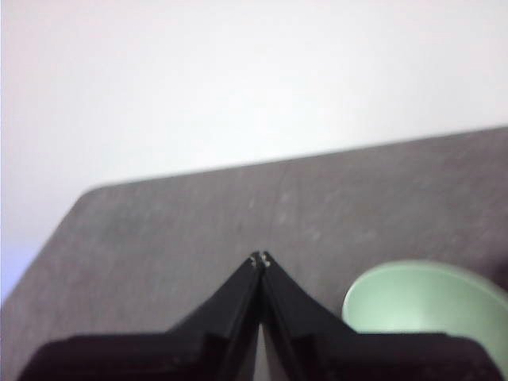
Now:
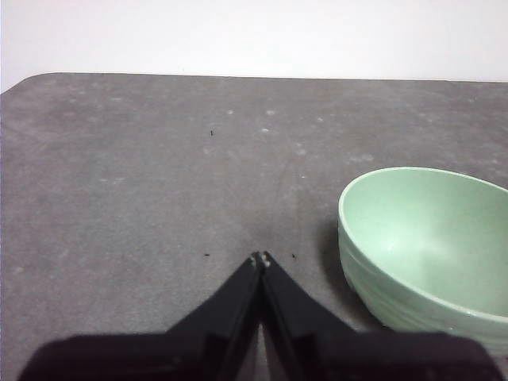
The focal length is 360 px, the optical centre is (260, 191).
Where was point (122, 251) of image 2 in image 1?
hidden
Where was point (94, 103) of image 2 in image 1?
[141, 213]
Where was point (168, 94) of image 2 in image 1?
[198, 193]
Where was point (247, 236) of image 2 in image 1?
hidden
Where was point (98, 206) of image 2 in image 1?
[162, 316]
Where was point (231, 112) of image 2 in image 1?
[251, 204]
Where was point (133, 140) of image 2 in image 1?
[178, 247]
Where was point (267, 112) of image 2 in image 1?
[282, 198]
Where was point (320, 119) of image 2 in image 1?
[327, 199]
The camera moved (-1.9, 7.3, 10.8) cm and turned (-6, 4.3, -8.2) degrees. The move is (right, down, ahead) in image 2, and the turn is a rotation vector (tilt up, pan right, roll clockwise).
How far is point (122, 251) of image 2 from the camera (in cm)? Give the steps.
In image 1: hidden, so can't triangulate
Depth ≈ 30.0 cm
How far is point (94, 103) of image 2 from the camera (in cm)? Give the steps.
In image 1: (141, 213)
Lens distortion: small
Without the rotation = (141, 213) rotated by (6, -4.3, 8.2) degrees = (111, 156)
Disparity in y = 156 - 103 = 53 px
Pixels from centre = 156 - 191 = -35 px
Depth = (focal length * move down - pixels from centre * move ahead) / disparity = (360 * 7.3 - (-35) * 10.8) / 53 = (2628 - (-378)) / 53 = 3006 / 53 = 56.7 cm
